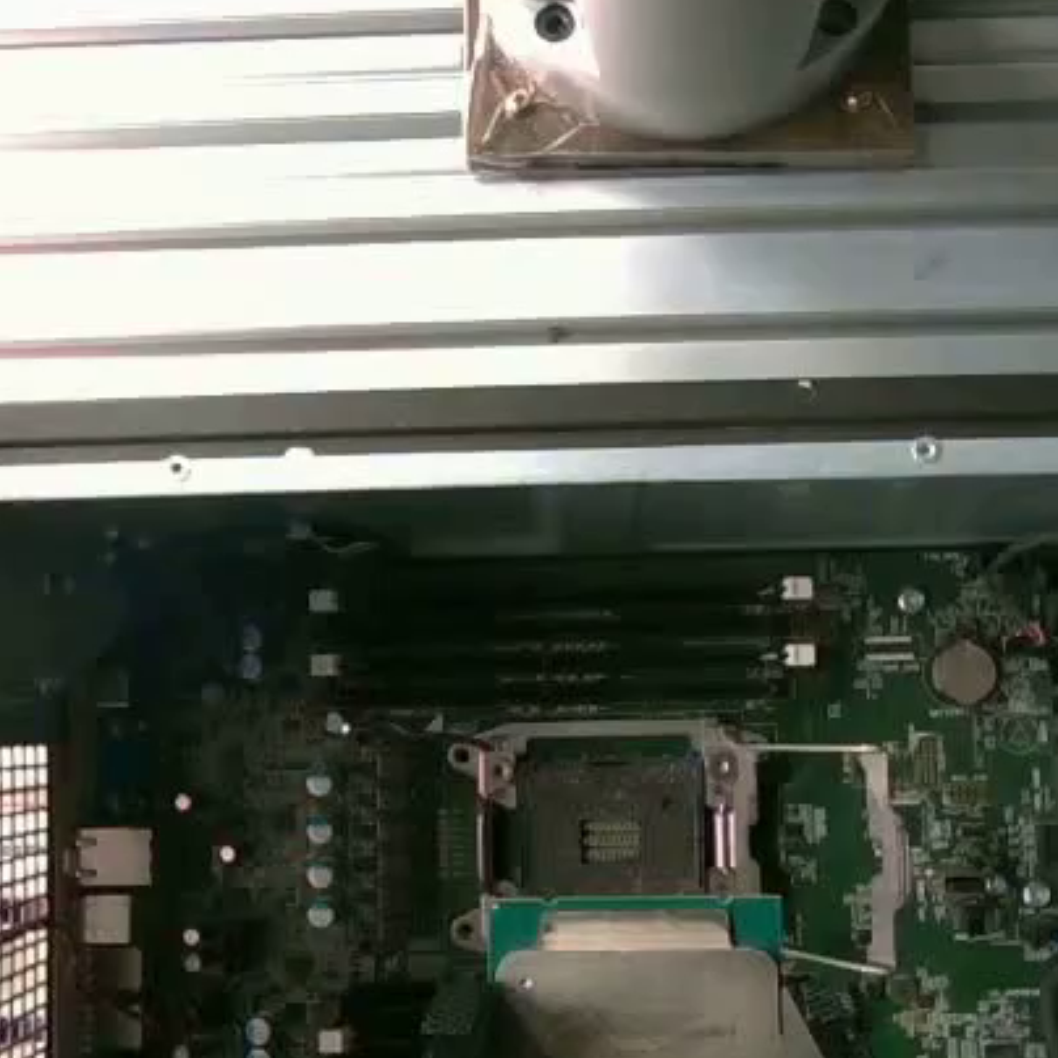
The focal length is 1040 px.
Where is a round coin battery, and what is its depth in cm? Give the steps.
Location: (959, 671)
Edge pixels: (930, 671), (999, 671)
Size in the image = 999 - 930 = 69 px
Actual size ≈ 2.1 cm
Depth = focal length * actual size / size in the image = 1040 * 2.1 / 69 = 31.7 cm
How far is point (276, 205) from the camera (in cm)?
37.9
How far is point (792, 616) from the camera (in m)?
0.33
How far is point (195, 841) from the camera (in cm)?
33.4
